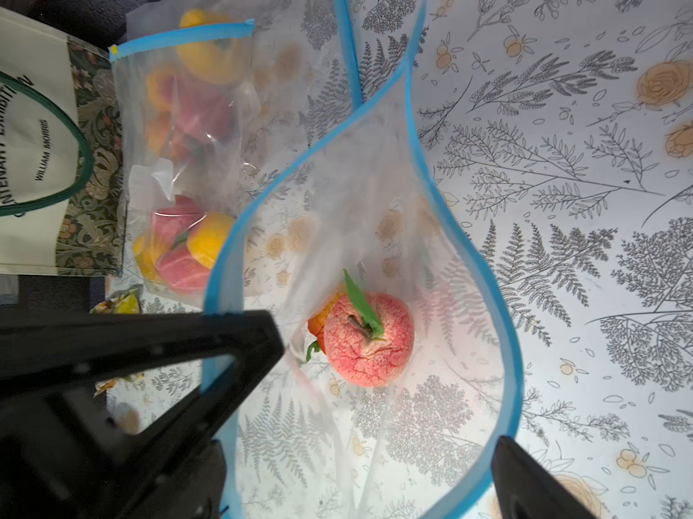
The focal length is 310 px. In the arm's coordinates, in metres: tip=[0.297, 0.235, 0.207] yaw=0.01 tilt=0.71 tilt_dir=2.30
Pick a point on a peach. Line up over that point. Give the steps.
Peach: at (369, 345)
Going straight down, the gripper lands at: (469, 354)
Error right in the image ≈ -0.063 m
Error up in the image ≈ 0.010 m
Image right, in the arm's axes = (cos(yaw), sin(yaw)) = (cos(0.01), sin(0.01)) = (1.000, 0.010)
Image up, in the arm's axes = (-sin(yaw), cos(yaw)) = (-0.010, 1.000)
Move = error right × image right + error up × image up = -0.063 × (1.000, 0.010) + 0.010 × (-0.010, 1.000) = (-0.063, 0.009) m
Target = tip + move = (0.297, 0.235) + (-0.063, 0.009) = (0.234, 0.244) m
Distance to move = √((-0.063)² + 0.009²) = 0.064 m
Lined up before moving (within 0.02 m)? 0.064 ≥ 0.02, so no
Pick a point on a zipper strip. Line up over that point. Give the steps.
Zipper strip: at (502, 306)
Going straight down, the gripper lands at: (469, 354)
Error right in the image ≈ 0.026 m
Error up in the image ≈ 0.039 m
Image right, in the arm's axes = (cos(yaw), sin(yaw)) = (cos(0.01), sin(0.01)) = (1.000, 0.010)
Image up, in the arm's axes = (-sin(yaw), cos(yaw)) = (-0.010, 1.000)
Move = error right × image right + error up × image up = 0.026 × (1.000, 0.010) + 0.039 × (-0.010, 1.000) = (0.026, 0.039) m
Target = tip + move = (0.297, 0.235) + (0.026, 0.039) = (0.323, 0.274) m
Distance to move = √(0.026² + 0.039²) = 0.047 m
Lined up before moving (within 0.02 m)? 0.047 ≥ 0.02, so no
